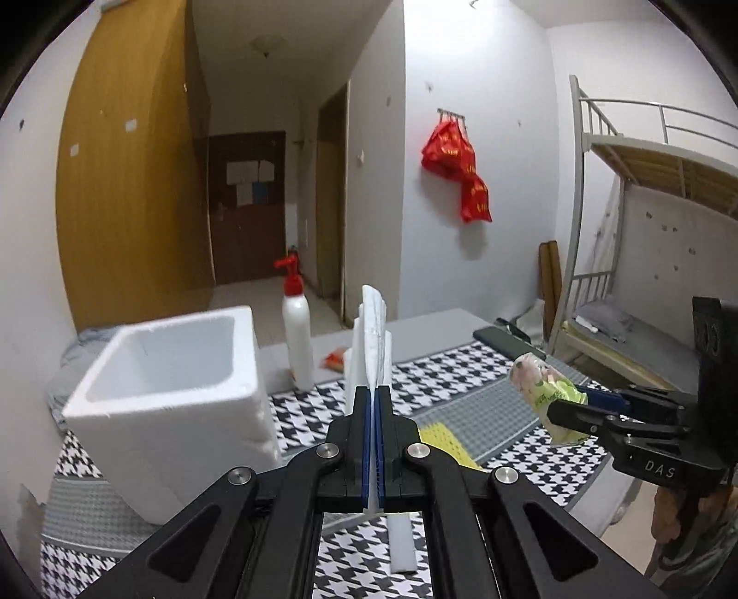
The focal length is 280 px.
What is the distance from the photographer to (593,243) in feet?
5.596

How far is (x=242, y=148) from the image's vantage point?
9.583 feet

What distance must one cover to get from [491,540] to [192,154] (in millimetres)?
2953

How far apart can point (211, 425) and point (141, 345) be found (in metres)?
0.190

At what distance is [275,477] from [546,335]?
8.275ft

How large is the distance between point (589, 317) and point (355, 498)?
1740 millimetres

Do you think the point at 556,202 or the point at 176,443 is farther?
the point at 556,202

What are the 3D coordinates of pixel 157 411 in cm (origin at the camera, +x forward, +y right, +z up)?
(14.2, -14.3, -6.1)

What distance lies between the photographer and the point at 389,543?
0.208 meters

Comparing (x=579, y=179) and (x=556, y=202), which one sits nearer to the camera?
(x=579, y=179)

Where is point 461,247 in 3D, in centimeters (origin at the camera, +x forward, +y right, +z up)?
(162.6, 54.9, 44.6)

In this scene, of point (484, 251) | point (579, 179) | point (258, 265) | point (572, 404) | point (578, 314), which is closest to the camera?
point (572, 404)

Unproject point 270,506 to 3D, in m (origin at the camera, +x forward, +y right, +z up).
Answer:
(0.062, -0.028, -0.051)

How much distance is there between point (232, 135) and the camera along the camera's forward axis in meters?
2.784

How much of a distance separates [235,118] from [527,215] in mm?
3586

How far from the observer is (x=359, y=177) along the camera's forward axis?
1761 millimetres

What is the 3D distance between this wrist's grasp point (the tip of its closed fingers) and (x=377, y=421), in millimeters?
32

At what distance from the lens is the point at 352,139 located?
1749 millimetres

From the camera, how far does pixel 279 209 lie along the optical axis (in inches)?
136.66

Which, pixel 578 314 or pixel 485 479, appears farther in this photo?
pixel 578 314

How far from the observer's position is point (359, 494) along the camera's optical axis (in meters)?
0.066

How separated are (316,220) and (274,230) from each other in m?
1.086

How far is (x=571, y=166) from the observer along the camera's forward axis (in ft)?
5.577

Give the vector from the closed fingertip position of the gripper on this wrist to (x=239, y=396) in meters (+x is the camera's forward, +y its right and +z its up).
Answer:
(0.036, -0.086, -0.015)

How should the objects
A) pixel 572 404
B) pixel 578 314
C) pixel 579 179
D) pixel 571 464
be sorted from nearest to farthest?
pixel 572 404 → pixel 571 464 → pixel 579 179 → pixel 578 314

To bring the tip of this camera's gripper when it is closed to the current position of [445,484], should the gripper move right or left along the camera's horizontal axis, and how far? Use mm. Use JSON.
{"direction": "right", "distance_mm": 19}

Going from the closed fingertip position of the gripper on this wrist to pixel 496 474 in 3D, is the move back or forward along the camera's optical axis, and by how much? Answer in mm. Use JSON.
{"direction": "back", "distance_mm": 66}
